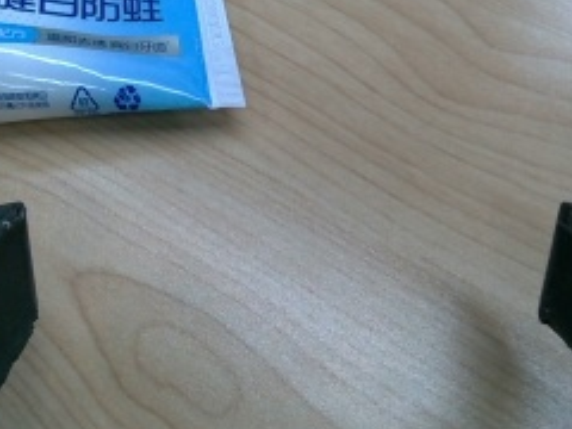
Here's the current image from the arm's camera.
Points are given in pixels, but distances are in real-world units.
Euclidean distance the spot at (289, 287) to the spot at (473, 241):
4.4 cm.
the spot at (65, 342) depth from viewpoint:
10.7 cm.
Distance (the spot at (65, 342), the spot at (158, 206)):
3.7 cm.
the spot at (463, 318) range from camera:
11.5 cm.
